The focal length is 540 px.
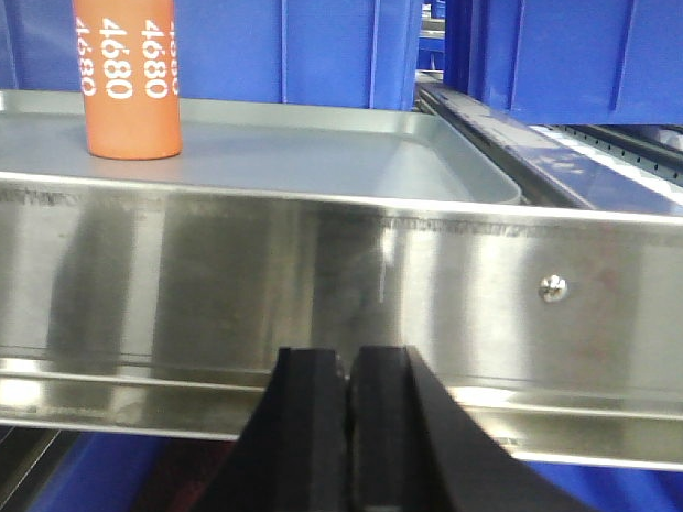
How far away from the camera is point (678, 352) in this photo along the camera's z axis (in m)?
0.19

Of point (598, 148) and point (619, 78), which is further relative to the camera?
point (598, 148)

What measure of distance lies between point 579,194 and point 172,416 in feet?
0.56

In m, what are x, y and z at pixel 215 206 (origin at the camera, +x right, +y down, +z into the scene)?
(-0.041, -0.016, 0.175)

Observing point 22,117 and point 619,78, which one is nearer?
point 22,117

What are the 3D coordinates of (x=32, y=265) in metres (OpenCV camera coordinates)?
(-0.104, 0.003, 0.186)

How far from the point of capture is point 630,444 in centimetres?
20.5

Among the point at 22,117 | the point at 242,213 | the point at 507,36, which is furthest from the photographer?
the point at 507,36

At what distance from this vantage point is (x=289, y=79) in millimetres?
410

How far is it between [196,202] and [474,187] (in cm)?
15.2

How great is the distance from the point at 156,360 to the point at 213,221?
55 mm

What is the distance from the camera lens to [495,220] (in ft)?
0.57

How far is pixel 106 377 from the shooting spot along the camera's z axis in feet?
0.64

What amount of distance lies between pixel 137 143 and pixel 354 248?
153 millimetres

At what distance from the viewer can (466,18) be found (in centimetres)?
58.8

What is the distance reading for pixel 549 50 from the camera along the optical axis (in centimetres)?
52.8

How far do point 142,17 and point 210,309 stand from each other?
0.15 metres

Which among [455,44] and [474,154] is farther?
[455,44]

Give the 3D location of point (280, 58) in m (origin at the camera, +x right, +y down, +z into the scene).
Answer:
(-0.046, -0.148, 0.404)

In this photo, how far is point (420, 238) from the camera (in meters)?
0.18

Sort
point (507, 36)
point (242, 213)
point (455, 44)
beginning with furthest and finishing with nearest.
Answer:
point (455, 44) > point (507, 36) > point (242, 213)

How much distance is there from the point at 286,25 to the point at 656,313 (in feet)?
1.03

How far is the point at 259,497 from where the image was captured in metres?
0.07
